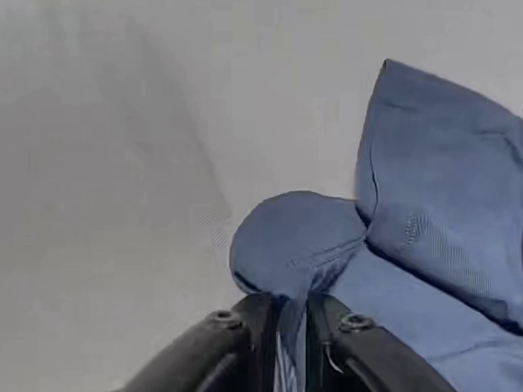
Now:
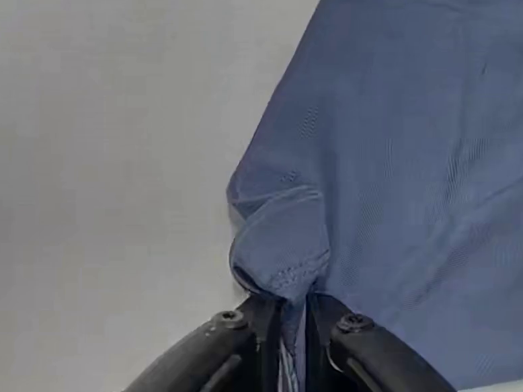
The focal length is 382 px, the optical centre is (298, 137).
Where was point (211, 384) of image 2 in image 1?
on the gripper
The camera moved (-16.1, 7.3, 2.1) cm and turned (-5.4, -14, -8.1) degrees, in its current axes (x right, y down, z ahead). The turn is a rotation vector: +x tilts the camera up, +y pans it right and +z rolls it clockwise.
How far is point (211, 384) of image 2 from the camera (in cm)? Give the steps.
In image 1: it moves with the camera, so can't triangulate
Estimated depth ≈ 6.6 cm
